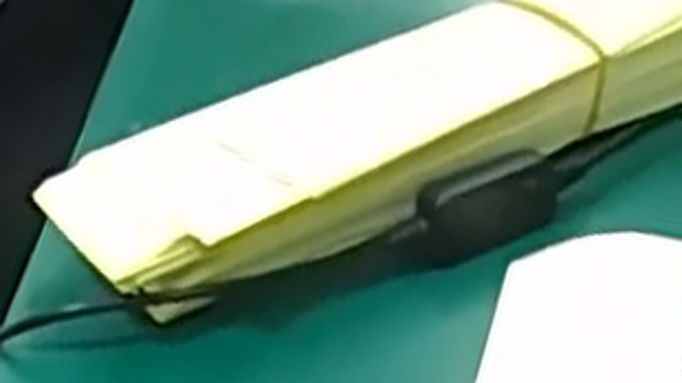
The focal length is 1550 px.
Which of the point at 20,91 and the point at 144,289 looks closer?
the point at 144,289

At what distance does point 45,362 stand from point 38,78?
0.429 m

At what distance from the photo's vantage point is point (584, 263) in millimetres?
424

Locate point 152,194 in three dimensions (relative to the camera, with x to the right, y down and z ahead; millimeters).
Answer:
(-50, 1, 419)

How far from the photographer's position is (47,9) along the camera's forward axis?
33.79 inches

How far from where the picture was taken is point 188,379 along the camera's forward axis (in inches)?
16.41

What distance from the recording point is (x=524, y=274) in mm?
424

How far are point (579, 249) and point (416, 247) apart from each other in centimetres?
4.6

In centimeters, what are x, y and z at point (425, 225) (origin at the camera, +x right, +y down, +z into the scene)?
(2.4, 1.0, 43.5)

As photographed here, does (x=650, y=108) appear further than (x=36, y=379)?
Yes

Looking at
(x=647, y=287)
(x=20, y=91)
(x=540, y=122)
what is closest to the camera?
(x=647, y=287)

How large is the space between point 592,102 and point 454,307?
0.277ft

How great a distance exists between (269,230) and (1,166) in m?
0.425

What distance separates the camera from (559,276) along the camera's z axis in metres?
0.421

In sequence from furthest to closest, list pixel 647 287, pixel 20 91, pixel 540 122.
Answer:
pixel 20 91
pixel 540 122
pixel 647 287

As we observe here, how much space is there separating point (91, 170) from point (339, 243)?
71 mm

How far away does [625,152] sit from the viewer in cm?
47.4

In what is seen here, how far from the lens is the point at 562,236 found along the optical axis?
0.441 metres

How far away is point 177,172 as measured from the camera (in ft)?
1.392

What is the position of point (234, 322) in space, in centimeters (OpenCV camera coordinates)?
(-2.9, 3.5, 42.2)

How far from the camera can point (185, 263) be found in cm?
41.0

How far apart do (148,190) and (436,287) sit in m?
0.084
